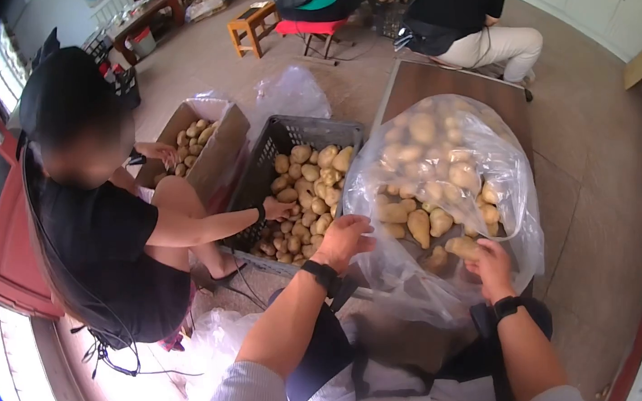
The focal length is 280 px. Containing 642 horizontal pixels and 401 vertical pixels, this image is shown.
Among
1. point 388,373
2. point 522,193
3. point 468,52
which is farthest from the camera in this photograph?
point 468,52

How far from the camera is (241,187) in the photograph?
2.750 feet

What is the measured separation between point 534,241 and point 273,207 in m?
0.760

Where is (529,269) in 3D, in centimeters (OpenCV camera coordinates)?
(49.4, 17.1, 51.8)

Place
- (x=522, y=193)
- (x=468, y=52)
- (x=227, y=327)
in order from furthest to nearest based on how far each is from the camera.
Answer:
(x=468, y=52) > (x=227, y=327) > (x=522, y=193)

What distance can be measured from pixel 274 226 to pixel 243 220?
24.3 centimetres

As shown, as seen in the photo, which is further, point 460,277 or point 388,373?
point 460,277

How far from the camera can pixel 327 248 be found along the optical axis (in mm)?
490

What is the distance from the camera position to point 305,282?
44.3cm

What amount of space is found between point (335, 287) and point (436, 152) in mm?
455

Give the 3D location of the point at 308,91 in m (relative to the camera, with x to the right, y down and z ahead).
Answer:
(-0.075, -0.494, 1.203)

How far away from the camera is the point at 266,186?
3.222 feet

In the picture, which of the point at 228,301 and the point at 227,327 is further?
the point at 228,301

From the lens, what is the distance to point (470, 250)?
1.728ft

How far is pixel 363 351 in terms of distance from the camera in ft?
1.807

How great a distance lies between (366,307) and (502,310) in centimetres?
55.9

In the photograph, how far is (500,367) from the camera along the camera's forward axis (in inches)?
14.85

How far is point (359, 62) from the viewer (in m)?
1.429

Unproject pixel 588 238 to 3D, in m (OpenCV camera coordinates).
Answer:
(1.146, 0.166, 0.782)

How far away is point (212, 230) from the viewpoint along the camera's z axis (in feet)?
2.306

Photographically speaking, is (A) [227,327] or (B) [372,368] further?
(A) [227,327]

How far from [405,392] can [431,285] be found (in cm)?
26.2

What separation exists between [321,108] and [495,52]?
805mm
